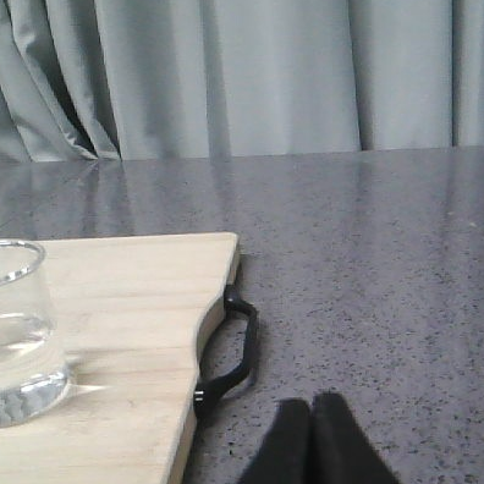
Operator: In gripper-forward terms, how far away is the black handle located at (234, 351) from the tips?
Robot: About 0.184 metres
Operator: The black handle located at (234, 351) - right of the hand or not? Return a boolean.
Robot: False
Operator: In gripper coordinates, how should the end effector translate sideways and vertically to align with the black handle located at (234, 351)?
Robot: Left: 0.042 metres and down: 0.077 metres
